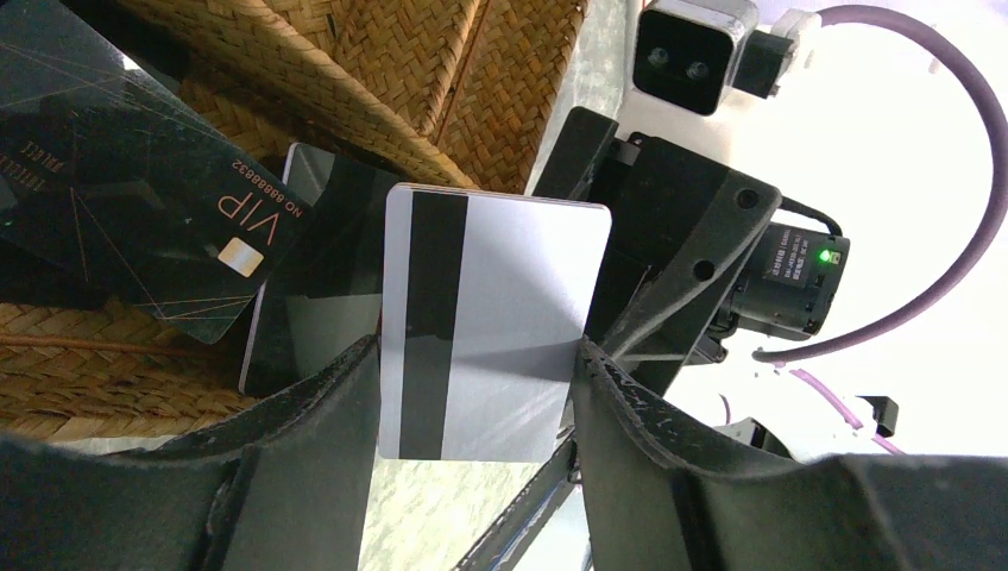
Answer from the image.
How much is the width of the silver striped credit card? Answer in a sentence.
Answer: I'd put it at 5.4 cm.
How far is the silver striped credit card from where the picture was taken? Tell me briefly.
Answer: About 12.9 cm from the camera.
